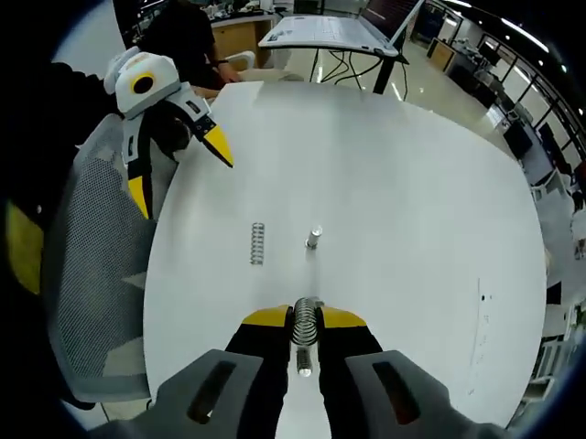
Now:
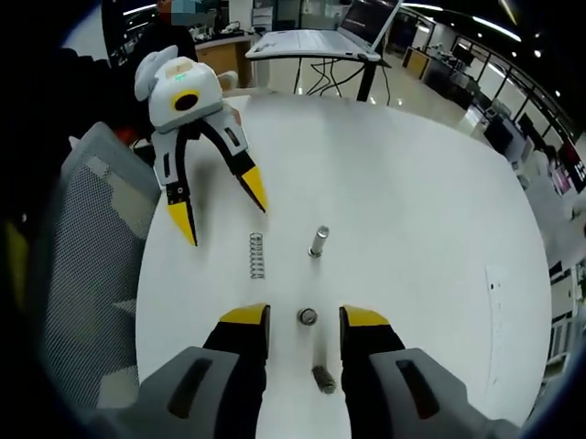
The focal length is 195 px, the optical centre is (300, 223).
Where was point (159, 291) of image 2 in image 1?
[167, 271]
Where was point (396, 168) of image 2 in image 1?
[403, 167]
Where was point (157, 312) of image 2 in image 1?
[163, 290]
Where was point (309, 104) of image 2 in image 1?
[321, 95]
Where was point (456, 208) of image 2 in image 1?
[459, 213]
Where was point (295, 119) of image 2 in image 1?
[306, 109]
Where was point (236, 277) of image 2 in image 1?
[237, 262]
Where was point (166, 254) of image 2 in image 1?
[174, 237]
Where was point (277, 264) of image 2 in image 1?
[276, 253]
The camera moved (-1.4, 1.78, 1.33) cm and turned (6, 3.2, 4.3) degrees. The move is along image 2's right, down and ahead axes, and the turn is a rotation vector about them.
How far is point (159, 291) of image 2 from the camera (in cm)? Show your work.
In image 1: (167, 271)
Lens distortion: too large to triangulate
Estimated depth ≈ 19.2 cm
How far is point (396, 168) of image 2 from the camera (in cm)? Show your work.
In image 1: (403, 167)
Lens distortion: too large to triangulate
Estimated depth ≈ 31.1 cm
